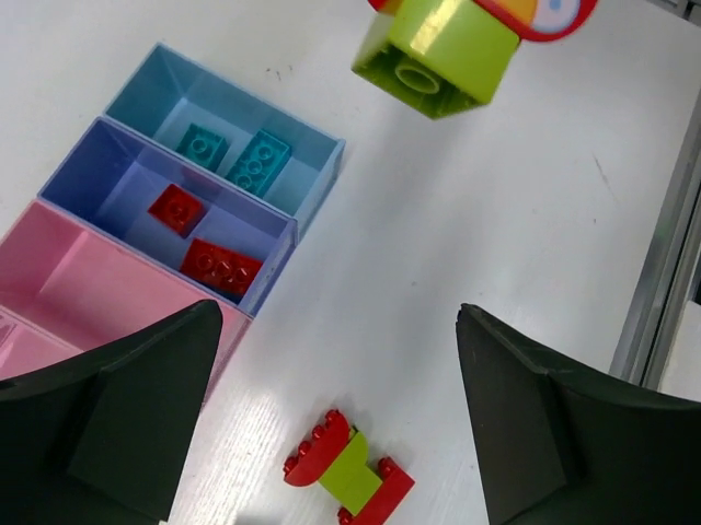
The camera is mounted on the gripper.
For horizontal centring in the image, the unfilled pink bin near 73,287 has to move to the right.
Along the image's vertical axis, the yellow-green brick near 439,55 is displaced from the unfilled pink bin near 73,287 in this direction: up.
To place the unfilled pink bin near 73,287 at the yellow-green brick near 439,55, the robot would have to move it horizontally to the right in the image.
